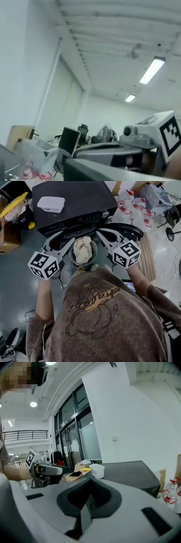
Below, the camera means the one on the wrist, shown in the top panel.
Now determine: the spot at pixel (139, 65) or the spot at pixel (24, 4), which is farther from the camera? The spot at pixel (139, 65)
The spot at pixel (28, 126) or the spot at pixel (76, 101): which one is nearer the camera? The spot at pixel (28, 126)
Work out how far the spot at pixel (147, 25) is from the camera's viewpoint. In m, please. 1.95 metres
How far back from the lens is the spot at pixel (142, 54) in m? 2.73 metres
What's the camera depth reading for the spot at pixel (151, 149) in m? 0.21 metres
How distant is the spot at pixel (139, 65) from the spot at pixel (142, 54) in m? 0.50 metres
